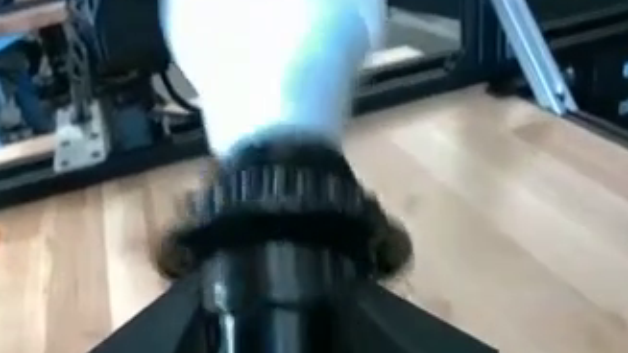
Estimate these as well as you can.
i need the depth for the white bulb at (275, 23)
5.3 inches, roughly.

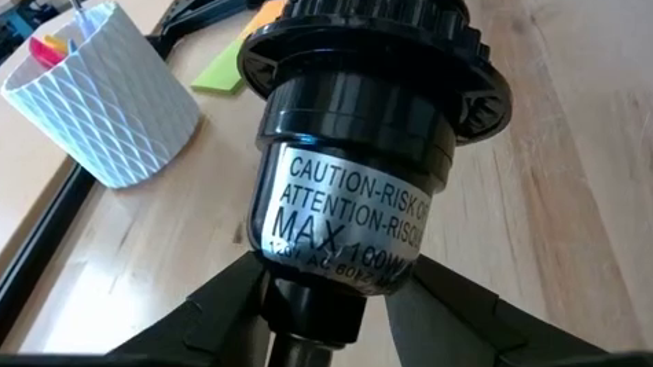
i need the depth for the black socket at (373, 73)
3.1 inches, roughly.

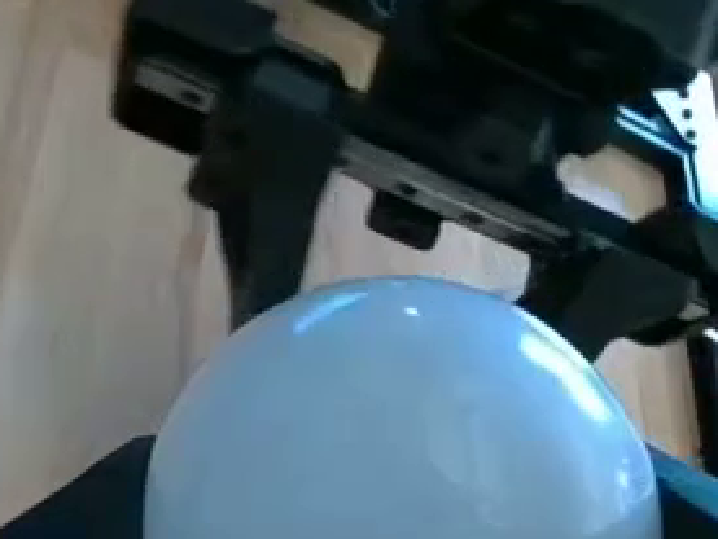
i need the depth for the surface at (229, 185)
8.3 inches, roughly.

